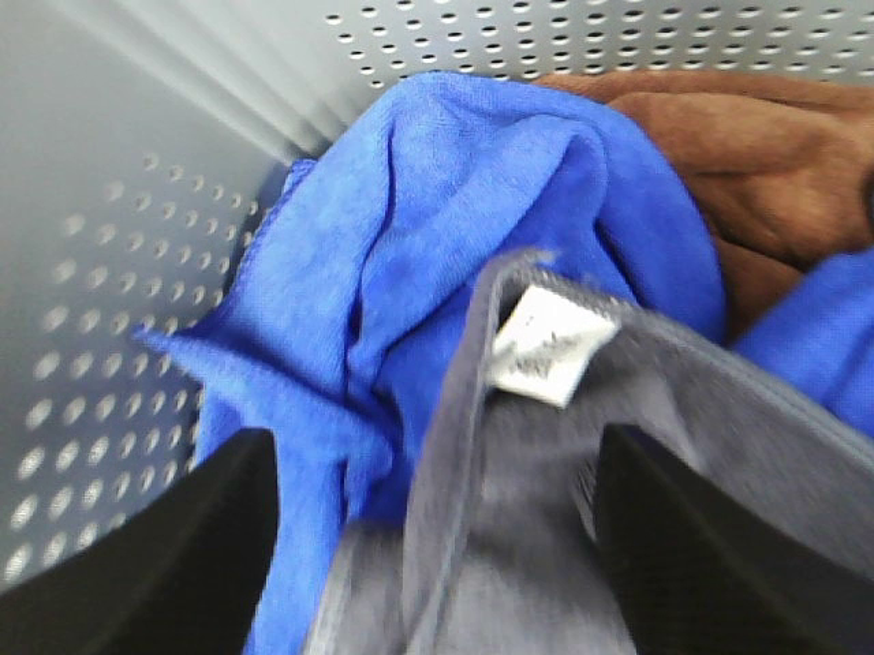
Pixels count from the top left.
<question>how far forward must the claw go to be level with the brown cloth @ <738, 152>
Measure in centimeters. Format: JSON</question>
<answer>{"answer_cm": 10.8}</answer>
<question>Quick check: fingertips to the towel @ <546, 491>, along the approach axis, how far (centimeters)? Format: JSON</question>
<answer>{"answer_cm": 3.5}</answer>
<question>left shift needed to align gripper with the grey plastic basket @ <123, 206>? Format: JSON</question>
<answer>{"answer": true}</answer>
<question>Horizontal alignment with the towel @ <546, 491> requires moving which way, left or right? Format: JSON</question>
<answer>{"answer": "right"}</answer>
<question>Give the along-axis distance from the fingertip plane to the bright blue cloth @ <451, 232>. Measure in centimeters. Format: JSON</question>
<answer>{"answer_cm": 8.6}</answer>
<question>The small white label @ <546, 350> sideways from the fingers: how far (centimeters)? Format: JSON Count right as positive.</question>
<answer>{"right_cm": 2.9}</answer>
